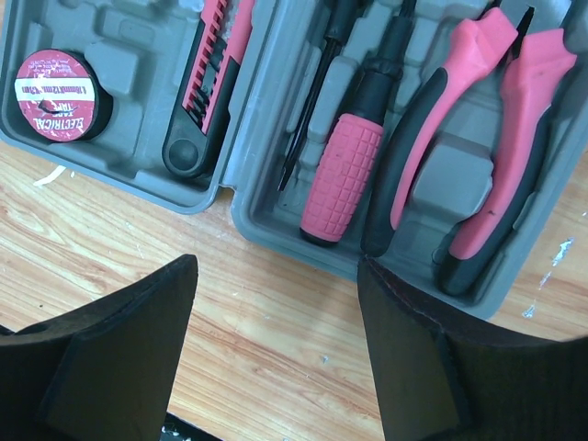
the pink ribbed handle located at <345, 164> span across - 2.1cm.
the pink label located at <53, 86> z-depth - 16.9cm.
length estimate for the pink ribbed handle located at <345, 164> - 5.2cm.
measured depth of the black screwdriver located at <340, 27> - 14.4cm.
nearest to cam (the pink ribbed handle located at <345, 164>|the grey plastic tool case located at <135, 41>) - The pink ribbed handle.
